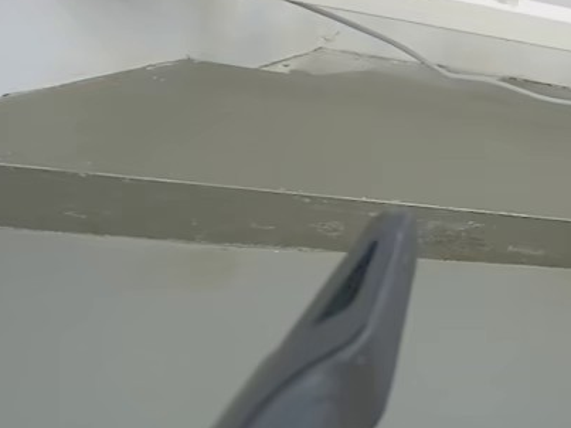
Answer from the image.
**Question:** What's the camera's distance to the spot at pixel (94, 176), in cm?
**Answer:** Relative to the camera, the spot at pixel (94, 176) sits at a depth of 75 cm.

**Question:** Compute the depth of the spot at pixel (72, 169) in camera coordinates. Measure in cm.
**Answer:** From the viewpoint of this photo, the spot at pixel (72, 169) is 75 cm away.

**Question:** Measure how much further back the spot at pixel (119, 131) is relative to the spot at pixel (148, 387). Measure in cm.
**Answer:** Measured from the camera, the spot at pixel (119, 131) sits behind the spot at pixel (148, 387) by 15 cm.

